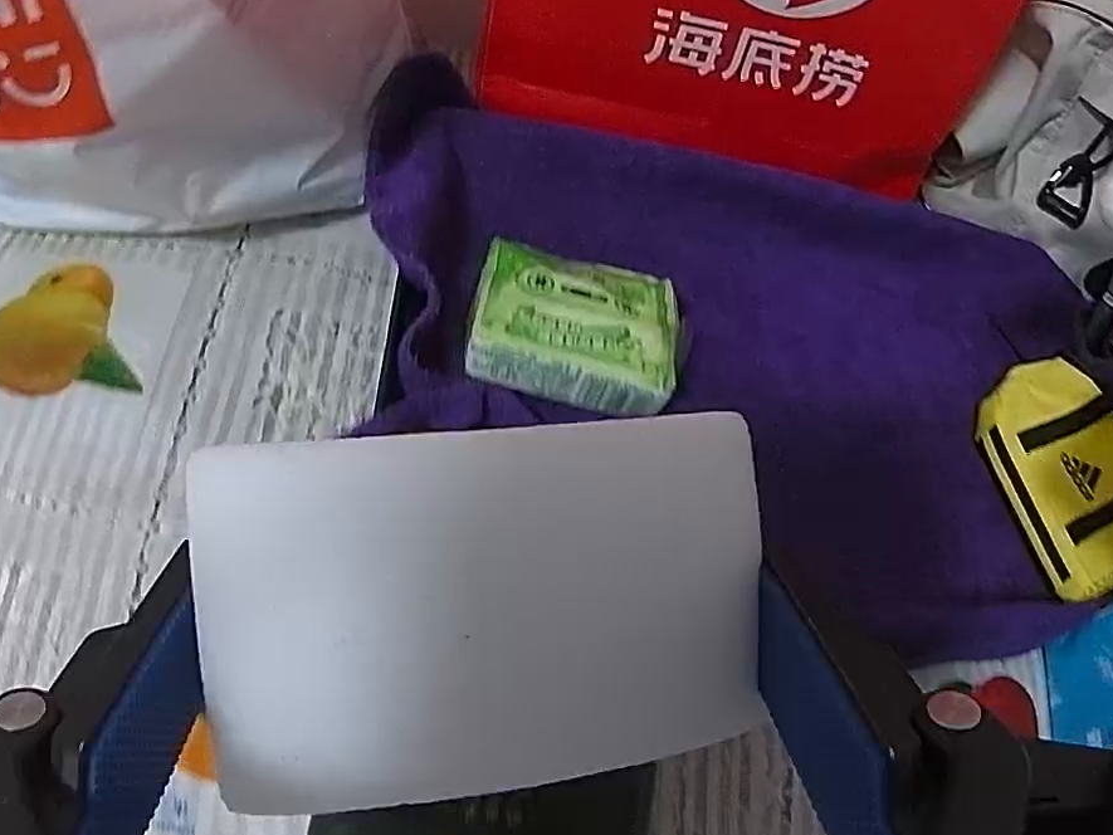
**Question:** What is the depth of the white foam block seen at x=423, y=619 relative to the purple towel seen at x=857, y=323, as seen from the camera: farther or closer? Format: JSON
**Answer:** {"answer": "closer"}

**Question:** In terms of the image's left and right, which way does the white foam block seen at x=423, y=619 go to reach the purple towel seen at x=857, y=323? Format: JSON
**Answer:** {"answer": "right"}

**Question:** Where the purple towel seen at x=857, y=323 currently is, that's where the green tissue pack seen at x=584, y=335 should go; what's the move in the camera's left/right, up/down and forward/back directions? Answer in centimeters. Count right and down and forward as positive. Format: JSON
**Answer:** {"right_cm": 13.9, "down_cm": -0.7, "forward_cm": 6.5}

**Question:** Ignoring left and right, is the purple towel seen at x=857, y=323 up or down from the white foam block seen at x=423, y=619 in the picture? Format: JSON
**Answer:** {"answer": "up"}

